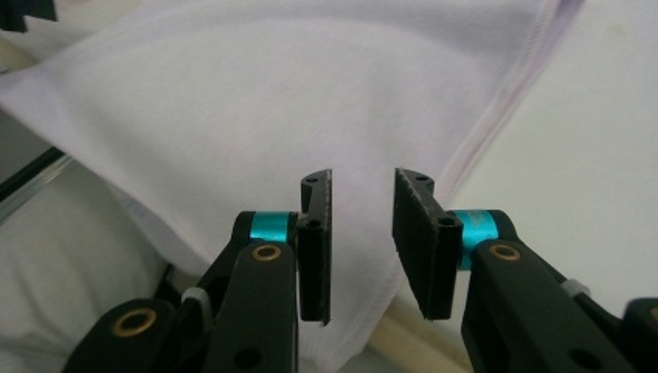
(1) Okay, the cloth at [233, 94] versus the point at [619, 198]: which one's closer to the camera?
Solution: the point at [619, 198]
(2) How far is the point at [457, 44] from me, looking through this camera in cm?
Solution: 20 cm
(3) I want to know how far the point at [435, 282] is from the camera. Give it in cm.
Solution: 7 cm
